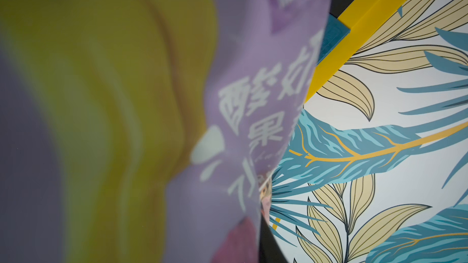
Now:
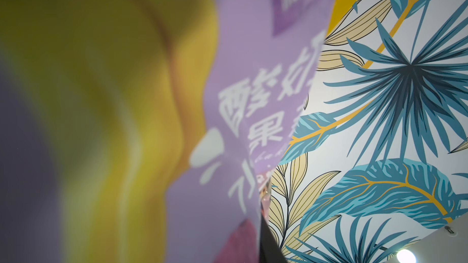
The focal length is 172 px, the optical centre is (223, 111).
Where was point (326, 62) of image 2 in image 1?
[400, 62]
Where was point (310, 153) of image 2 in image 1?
[378, 175]
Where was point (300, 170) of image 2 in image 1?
[364, 194]
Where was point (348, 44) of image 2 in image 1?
[438, 36]
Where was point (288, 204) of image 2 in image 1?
[348, 233]
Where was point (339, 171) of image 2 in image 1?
[429, 207]
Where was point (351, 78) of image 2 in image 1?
[446, 81]
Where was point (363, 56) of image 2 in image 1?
[467, 50]
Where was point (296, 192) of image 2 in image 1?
[359, 220]
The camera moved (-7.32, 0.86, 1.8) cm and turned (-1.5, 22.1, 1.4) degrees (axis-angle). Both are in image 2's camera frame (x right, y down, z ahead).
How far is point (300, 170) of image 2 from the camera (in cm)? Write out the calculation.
Same point in image 1: (364, 194)
Lens distortion: small, but non-square pixels can throw off triangulation
Depth: about 59.8 cm
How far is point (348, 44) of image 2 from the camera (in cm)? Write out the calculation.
Same point in image 1: (438, 36)
Lens distortion: small, but non-square pixels can throw off triangulation
Depth: about 50.7 cm
